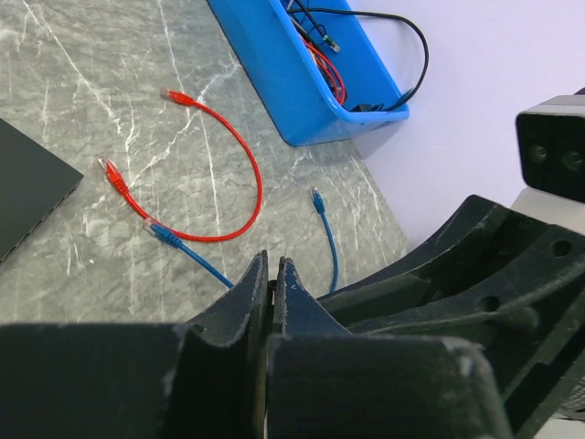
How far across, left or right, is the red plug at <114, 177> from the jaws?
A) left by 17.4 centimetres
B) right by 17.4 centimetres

A

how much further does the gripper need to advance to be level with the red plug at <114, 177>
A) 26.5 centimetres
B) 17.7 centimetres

B

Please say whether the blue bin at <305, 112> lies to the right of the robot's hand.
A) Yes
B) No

A

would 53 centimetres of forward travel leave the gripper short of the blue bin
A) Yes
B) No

B

